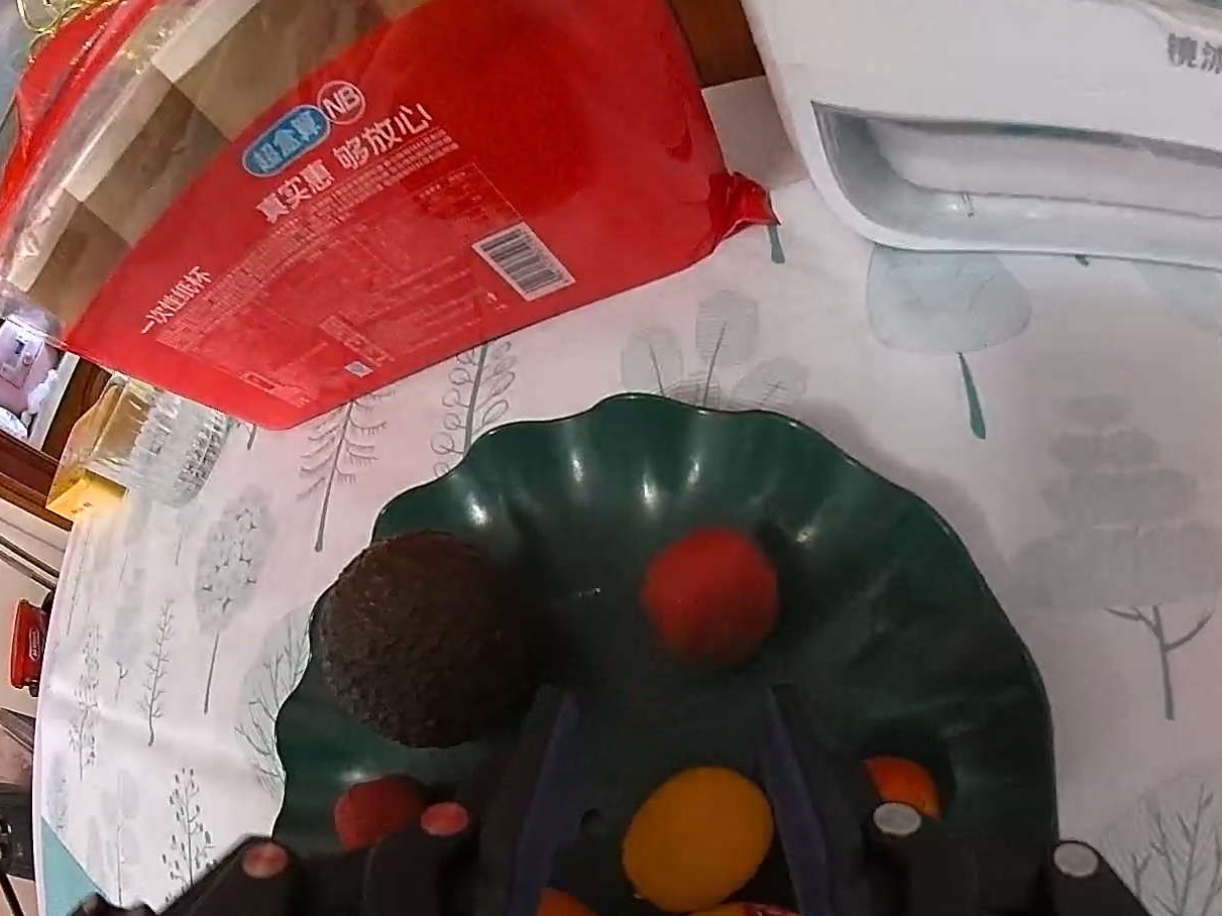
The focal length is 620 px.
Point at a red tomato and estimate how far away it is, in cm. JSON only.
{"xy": [711, 593], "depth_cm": 14.4}
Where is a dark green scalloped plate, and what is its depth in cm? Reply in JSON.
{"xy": [949, 574], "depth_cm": 13.4}
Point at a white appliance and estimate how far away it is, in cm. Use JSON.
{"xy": [1088, 110], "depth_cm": 10.2}
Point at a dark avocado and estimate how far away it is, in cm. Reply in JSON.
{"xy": [419, 640], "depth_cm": 14.4}
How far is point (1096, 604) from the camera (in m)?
0.14
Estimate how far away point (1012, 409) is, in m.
0.17
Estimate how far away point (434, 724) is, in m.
0.15
